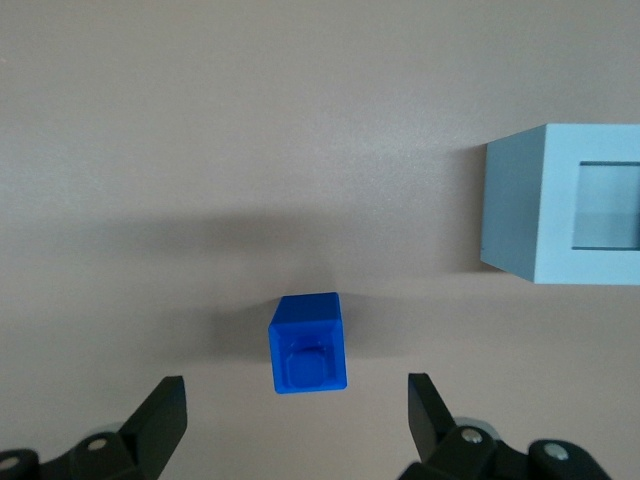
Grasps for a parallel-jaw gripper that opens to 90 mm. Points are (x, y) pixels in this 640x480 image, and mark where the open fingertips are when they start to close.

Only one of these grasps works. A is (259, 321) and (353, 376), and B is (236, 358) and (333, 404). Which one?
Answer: A

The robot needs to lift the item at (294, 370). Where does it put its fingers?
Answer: [[258, 350], [360, 341]]

